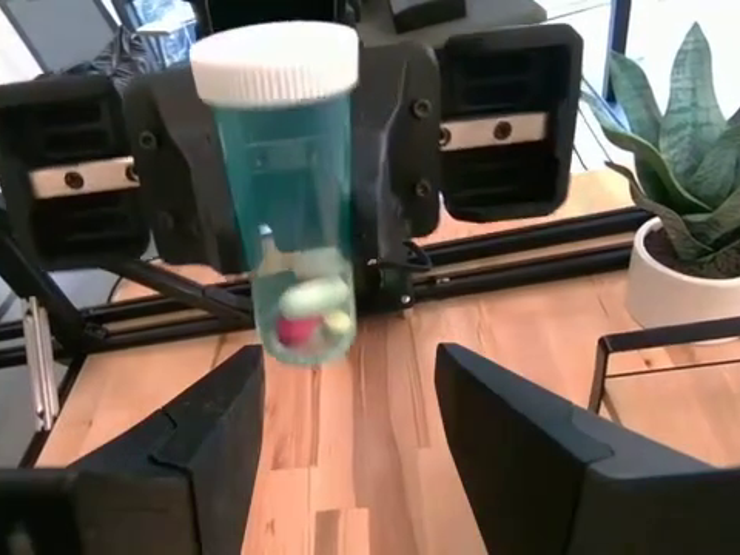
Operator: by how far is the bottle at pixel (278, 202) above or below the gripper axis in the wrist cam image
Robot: up by 0.035 metres
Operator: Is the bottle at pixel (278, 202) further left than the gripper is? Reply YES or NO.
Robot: YES
